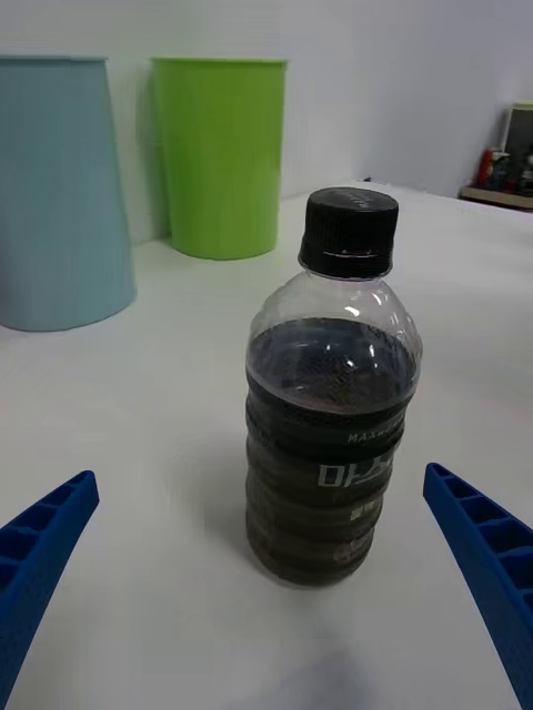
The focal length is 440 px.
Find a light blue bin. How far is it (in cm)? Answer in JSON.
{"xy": [63, 233], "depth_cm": 38.0}
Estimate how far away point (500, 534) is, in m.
0.114
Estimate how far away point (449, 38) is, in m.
0.973
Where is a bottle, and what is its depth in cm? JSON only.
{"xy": [332, 373], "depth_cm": 14.8}
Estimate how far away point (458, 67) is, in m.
1.054
